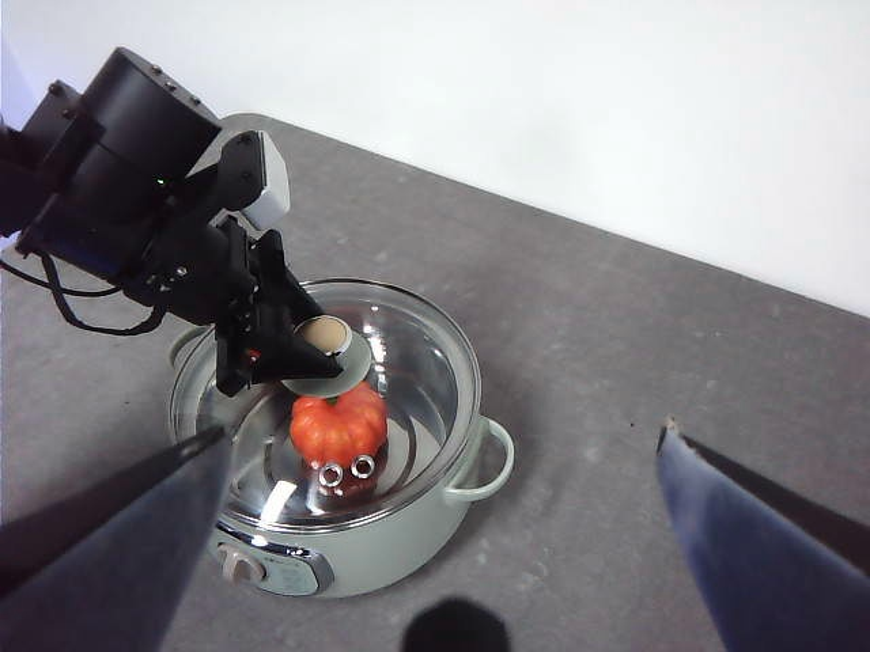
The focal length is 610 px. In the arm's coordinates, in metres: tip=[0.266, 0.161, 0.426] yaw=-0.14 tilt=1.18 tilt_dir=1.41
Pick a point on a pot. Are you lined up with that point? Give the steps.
Pot: pixel (407, 544)
Where the gripper would land, going straight down: below the image
Gap right in the image ≈ -0.010 m
Gap up in the image ≈ 0.137 m
Image right, in the arm's axes = (cos(yaw), sin(yaw)) = (cos(-0.14), sin(-0.14)) = (0.990, -0.140)
Image up, in the arm's axes = (-sin(yaw), cos(yaw)) = (0.140, 0.990)
Move = gap right × image right + gap up × image up = -0.010 × (0.990, -0.140) + 0.137 × (0.140, 0.990) = (0.009, 0.137) m
Goal = tip + move = (0.266, 0.161) + (0.009, 0.137) = (0.275, 0.298) m
Length of the move = √(0.009² + 0.137²) = 0.137 m
Lined up (within 0.02 m)? 0.137 ≥ 0.02, so no
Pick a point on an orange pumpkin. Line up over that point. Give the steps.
Orange pumpkin: pixel (336, 424)
Where the gripper would land, going straight down: below the image
Gap right in the image ≈ -0.072 m
Gap up in the image ≈ 0.221 m
Image right, in the arm's axes = (cos(yaw), sin(yaw)) = (cos(-0.14), sin(-0.14)) = (0.990, -0.140)
Image up, in the arm's axes = (-sin(yaw), cos(yaw)) = (0.140, 0.990)
Move = gap right × image right + gap up × image up = -0.072 × (0.990, -0.140) + 0.221 × (0.140, 0.990) = (-0.040, 0.229) m
Goal = tip + move = (0.266, 0.161) + (-0.040, 0.229) = (0.226, 0.390) m
Length of the move = √((-0.040)² + 0.229²) = 0.232 m
Already lined up (within 0.02 m)? 0.232 ≥ 0.02, so no
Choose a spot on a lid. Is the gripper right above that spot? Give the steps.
Lid: pixel (423, 364)
Where the gripper would land, going straight down: below the image
Gap right in the image ≈ -0.004 m
Gap up in the image ≈ 0.298 m
Image right, in the arm's axes = (cos(yaw), sin(yaw)) = (cos(-0.14), sin(-0.14)) = (0.990, -0.140)
Image up, in the arm's axes = (-sin(yaw), cos(yaw)) = (0.140, 0.990)
Move = gap right × image right + gap up × image up = -0.004 × (0.990, -0.140) + 0.298 × (0.140, 0.990) = (0.038, 0.296) m
Goal = tip + move = (0.266, 0.161) + (0.038, 0.296) = (0.304, 0.457) m
Length of the move = √(0.038² + 0.296²) = 0.298 m
Lined up (within 0.02 m)? 0.298 ≥ 0.02, so no
